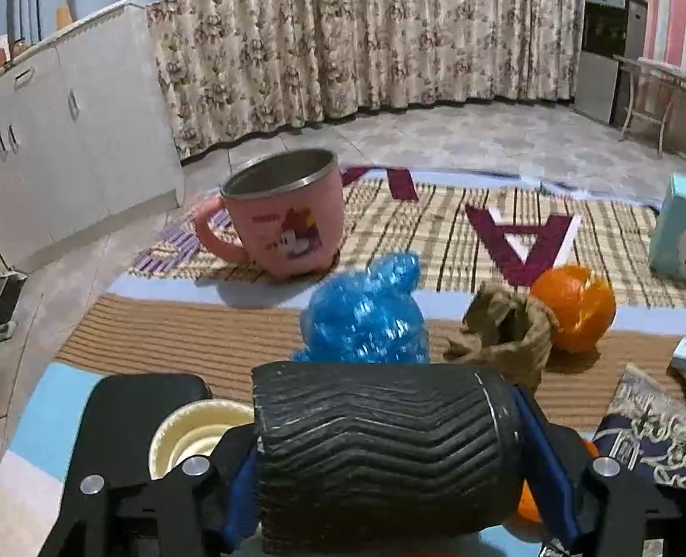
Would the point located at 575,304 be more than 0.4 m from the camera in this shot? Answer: no
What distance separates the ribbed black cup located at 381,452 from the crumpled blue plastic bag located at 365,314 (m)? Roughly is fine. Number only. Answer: 0.09
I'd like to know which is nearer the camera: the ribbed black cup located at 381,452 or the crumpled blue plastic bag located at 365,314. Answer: ribbed black cup
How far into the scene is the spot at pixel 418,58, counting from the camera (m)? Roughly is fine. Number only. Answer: 2.04
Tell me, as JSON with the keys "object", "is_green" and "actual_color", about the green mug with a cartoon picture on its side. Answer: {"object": "mug with a cartoon picture", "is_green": false, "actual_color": "pink"}
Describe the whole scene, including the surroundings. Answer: A gripper holds a black cylindrical object with a zigzag ridged surface above a table with a patterned, striped covering. Various items lie on the table, including a pink mug, a crumpled blue plastic bundle, a crumpled brown paper item and a partly peeled orange fruit. Behind it are a tiled floor, pale cabinets and long floral curtains.
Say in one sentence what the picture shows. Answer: A gripper holds a ridged black cylindrical object over a cluttered table in a room with floral curtains and pale cabinets.
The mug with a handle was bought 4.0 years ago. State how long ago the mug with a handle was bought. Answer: 4.0 years ago
